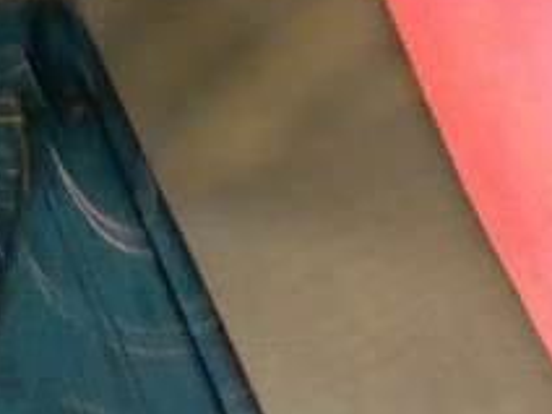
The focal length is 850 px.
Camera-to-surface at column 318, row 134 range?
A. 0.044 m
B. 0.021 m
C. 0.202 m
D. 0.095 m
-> C
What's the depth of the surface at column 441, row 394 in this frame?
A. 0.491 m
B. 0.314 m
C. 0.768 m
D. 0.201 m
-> D
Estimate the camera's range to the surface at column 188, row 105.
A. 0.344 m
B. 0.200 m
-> B
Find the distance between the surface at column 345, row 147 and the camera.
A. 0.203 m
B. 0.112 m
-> A
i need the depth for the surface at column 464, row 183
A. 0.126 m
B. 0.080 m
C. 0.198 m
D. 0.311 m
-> C
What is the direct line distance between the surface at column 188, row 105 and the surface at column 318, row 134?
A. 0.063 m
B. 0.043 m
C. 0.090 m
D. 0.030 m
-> D
